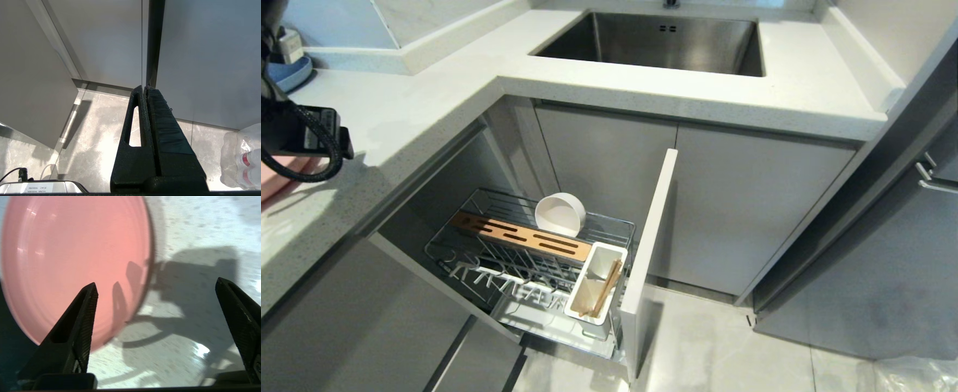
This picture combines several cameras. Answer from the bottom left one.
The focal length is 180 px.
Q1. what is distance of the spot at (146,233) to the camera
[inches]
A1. ~6.5 in

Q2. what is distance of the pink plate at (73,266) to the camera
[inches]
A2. ~8.4 in

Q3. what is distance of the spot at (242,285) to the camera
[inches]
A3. ~5.2 in

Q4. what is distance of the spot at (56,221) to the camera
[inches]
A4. ~8.7 in

